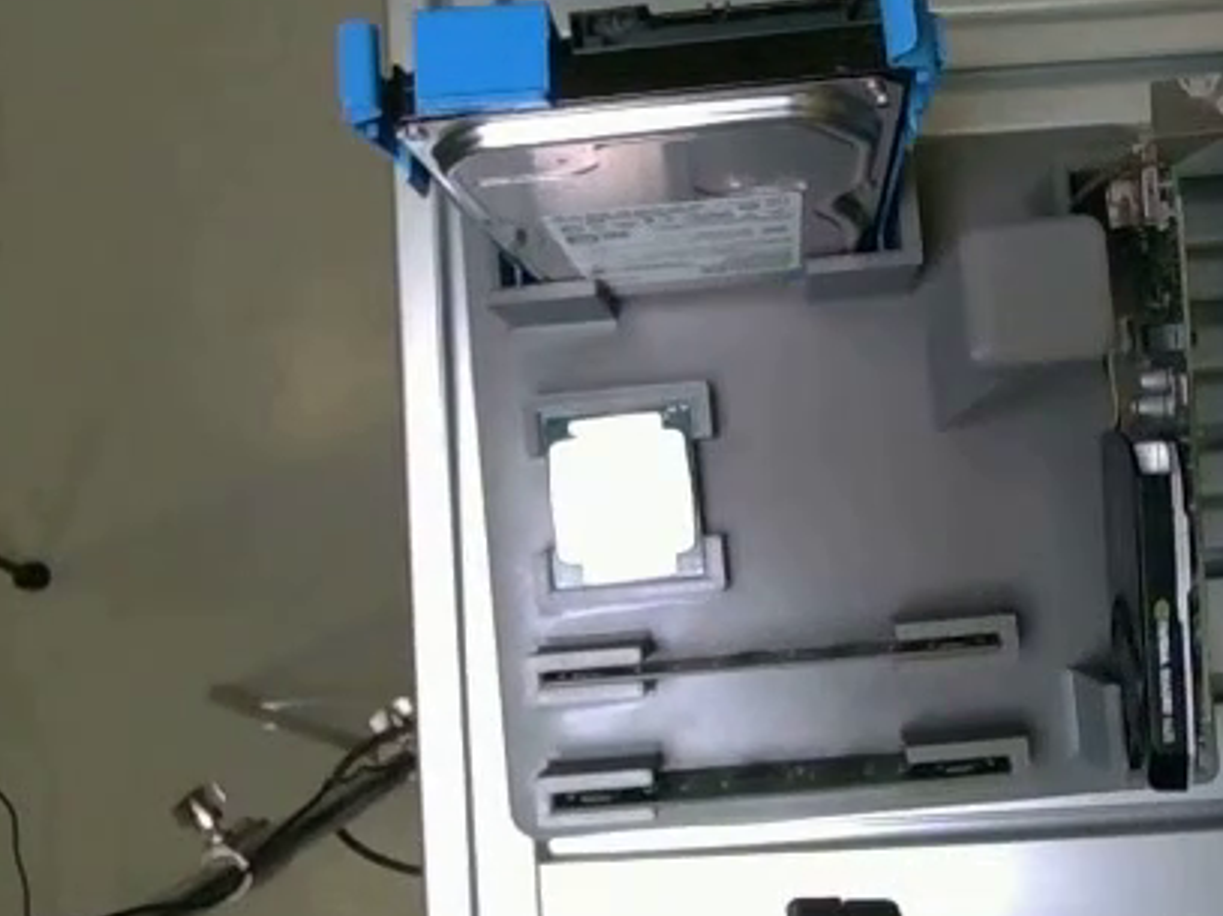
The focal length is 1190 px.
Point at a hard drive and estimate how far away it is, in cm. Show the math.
Location: (638, 148)
Endpoints: (399, 161), (918, 122)
Span in the image = sqrt((918 - 399)^2 + (161 - 122)^2) = 520 px
True span: about 10.9 cm
Distance from the camera = focal length * true span / span in the image = 1190 * 10.9 / 520 = 24.9 cm
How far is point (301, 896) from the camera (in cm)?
121.7
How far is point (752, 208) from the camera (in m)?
0.28
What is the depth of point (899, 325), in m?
0.37
